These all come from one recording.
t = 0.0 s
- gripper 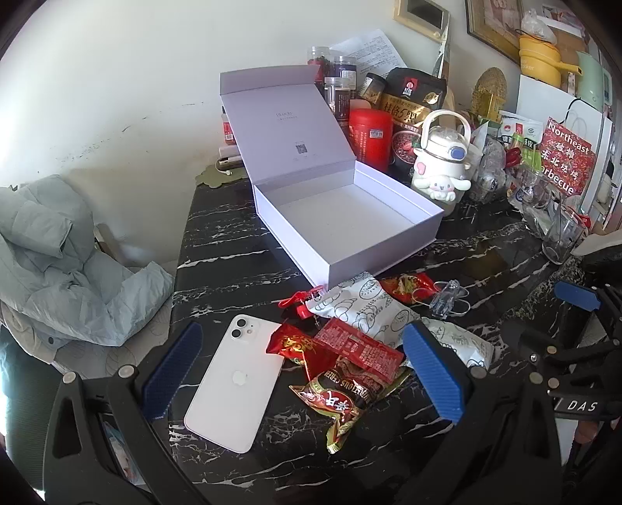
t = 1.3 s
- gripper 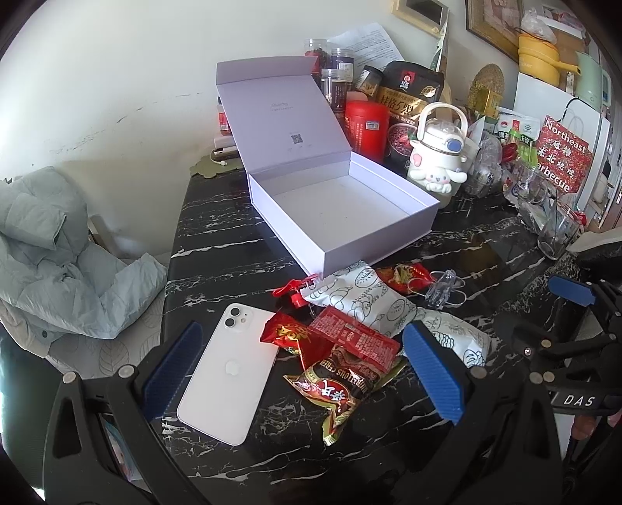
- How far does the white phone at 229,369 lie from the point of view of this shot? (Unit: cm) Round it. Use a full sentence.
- Relative to the camera, the white phone at 229,369 sits at a depth of 20 centimeters.
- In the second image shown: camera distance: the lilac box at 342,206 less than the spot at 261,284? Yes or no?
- no
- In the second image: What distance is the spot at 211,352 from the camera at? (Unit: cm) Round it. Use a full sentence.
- The camera's distance to the spot at 211,352 comes out to 21 centimeters.
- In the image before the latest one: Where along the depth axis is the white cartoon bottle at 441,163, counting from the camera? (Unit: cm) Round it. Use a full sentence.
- The camera sees the white cartoon bottle at 441,163 at a depth of 33 centimeters.
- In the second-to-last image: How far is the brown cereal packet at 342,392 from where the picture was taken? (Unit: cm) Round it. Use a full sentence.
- The scene depth at the brown cereal packet at 342,392 is 16 centimeters.
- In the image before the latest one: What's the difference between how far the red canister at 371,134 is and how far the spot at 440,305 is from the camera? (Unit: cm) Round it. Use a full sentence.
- The distance from the camera to the red canister at 371,134 minus the distance to the spot at 440,305 comes out to 22 centimeters.
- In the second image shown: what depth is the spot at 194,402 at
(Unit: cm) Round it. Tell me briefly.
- The spot at 194,402 sits 17 centimeters from the camera.
